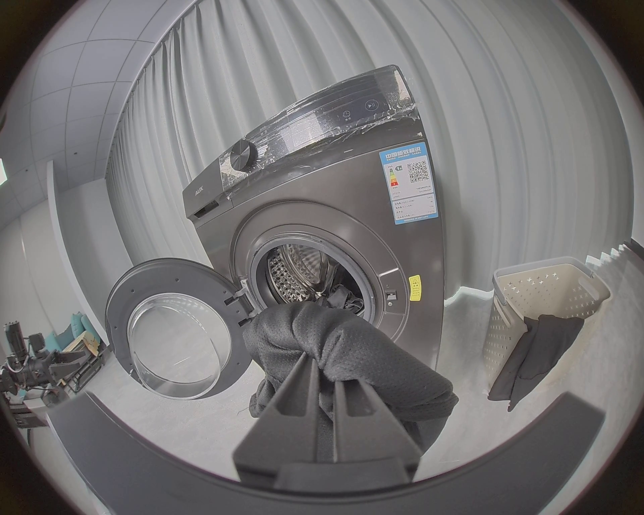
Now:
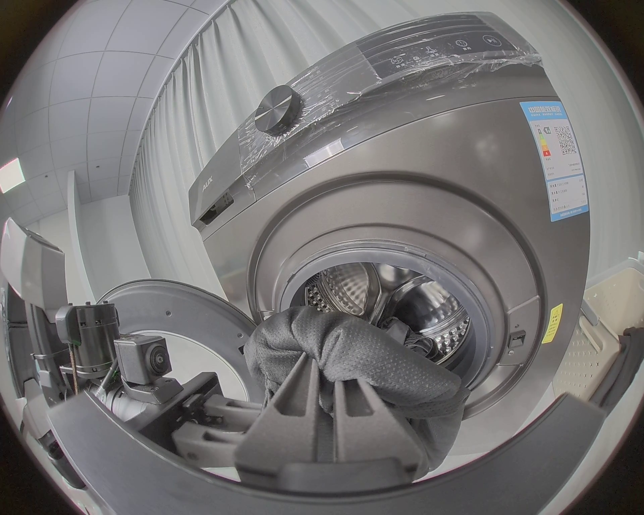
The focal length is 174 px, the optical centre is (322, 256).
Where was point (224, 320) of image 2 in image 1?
[214, 282]
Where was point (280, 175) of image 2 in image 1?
[247, 194]
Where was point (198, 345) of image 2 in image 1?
[196, 300]
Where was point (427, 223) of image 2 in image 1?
[322, 224]
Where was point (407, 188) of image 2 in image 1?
[311, 206]
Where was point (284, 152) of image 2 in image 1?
[248, 182]
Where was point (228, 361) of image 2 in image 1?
[216, 310]
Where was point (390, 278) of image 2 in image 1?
hidden
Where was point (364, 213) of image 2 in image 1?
[292, 217]
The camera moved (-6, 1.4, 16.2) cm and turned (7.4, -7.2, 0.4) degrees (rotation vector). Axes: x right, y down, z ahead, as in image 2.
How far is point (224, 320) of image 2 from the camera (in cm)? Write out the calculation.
Match in image 1: (214, 282)
Lens distortion: too large to triangulate
Depth by eye ≈ 26.2 cm
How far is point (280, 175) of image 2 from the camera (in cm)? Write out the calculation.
Match in image 1: (247, 194)
Lens distortion: too large to triangulate
Depth by eye ≈ 18.9 cm
